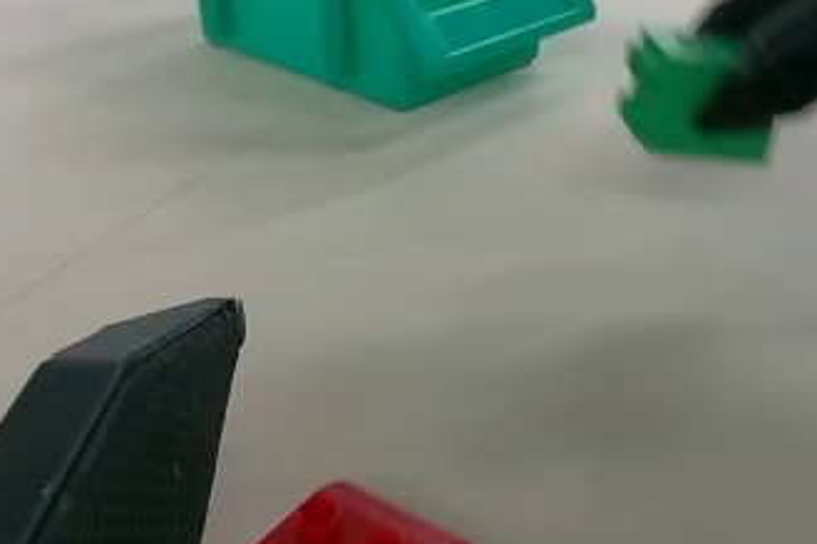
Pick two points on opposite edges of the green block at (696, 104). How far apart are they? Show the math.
Actual span: about 3.4 cm
Edge pixels: (693, 154), (701, 38)
Apparent span = sqrt((701 - 693)^2 + (154 - 38)^2) = 116 px
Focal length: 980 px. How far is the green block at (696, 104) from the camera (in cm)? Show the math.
Distance = focal length * actual span / apparent span = 980 * 3.4 / 116 = 28.7 cm
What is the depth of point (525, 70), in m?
0.494
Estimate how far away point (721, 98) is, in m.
0.276
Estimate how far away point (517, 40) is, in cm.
44.7
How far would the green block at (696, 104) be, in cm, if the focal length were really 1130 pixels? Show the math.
Distance = focal length * actual span / apparent span = 1130 * 3.4 / 116 = 33.1 cm
